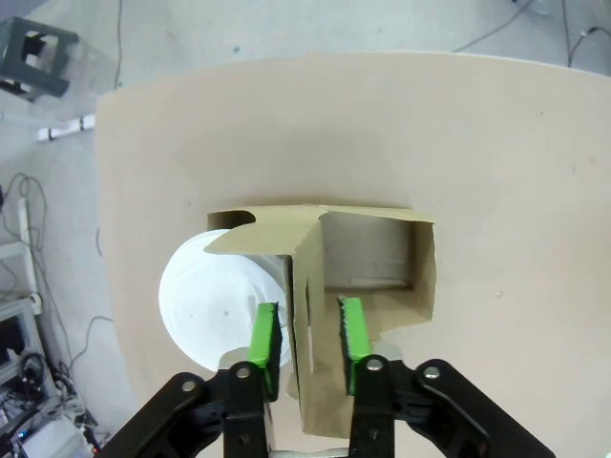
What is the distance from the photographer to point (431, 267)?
28.4 cm

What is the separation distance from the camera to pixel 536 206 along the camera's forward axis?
31.8cm

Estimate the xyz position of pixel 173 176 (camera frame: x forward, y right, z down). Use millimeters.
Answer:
(356, -144, -62)

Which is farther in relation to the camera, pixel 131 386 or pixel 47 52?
pixel 47 52

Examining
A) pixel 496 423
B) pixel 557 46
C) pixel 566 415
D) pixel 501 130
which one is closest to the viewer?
pixel 496 423

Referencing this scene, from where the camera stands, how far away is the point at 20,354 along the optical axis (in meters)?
1.236

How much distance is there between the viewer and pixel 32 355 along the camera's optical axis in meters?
1.298

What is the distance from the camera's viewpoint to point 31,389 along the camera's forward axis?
1.232 m

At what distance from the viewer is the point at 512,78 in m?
0.303

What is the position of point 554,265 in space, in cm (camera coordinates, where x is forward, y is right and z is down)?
(32.2, 28.3, 3.6)

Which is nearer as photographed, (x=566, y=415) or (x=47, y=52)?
(x=566, y=415)

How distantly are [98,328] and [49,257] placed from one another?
1.476 feet

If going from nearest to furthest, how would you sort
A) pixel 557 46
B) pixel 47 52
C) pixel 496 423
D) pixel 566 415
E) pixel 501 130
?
pixel 496 423 → pixel 501 130 → pixel 566 415 → pixel 557 46 → pixel 47 52

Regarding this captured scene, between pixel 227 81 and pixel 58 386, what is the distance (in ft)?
6.579

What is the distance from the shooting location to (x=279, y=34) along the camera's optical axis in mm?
1166

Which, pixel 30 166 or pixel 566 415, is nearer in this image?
pixel 566 415

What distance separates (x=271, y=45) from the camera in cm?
117.2

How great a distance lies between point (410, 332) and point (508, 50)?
4.277 ft

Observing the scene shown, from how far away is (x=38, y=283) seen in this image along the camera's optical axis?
1.431 metres

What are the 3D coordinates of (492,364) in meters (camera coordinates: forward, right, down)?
(0.344, 0.218, 0.153)

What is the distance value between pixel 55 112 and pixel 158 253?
156.0 cm

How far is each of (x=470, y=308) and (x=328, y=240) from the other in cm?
17.1

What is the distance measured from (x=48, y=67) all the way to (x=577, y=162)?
2028mm
